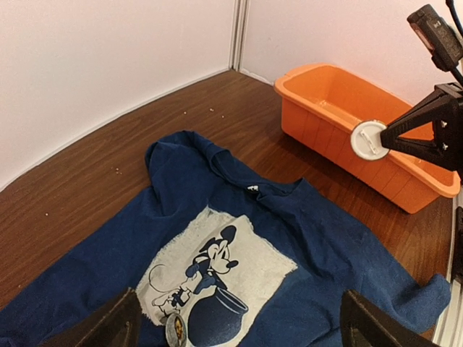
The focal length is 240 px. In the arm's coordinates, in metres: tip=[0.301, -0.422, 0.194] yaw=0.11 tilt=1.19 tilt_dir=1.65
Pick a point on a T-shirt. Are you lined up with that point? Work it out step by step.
T-shirt: at (224, 247)
Going straight down, the gripper lands at: (224, 344)
Error right in the picture ≈ -0.005 m
Error up in the picture ≈ 0.117 m
Picture right, in the arm's axes = (cos(yaw), sin(yaw)) = (cos(0.11), sin(0.11)) = (0.994, 0.110)
Picture up, in the arm's axes = (-sin(yaw), cos(yaw)) = (-0.110, 0.994)
Move = error right · picture right + error up · picture up = -0.005 · (0.994, 0.110) + 0.117 · (-0.110, 0.994) = (-0.018, 0.116) m
New position = tip + move = (0.301, -0.422) + (-0.018, 0.116) = (0.283, -0.306) m
Distance to move = √((-0.018)² + 0.116²) = 0.117 m
Lined up (within 0.02 m)? 0.117 ≥ 0.02, so no
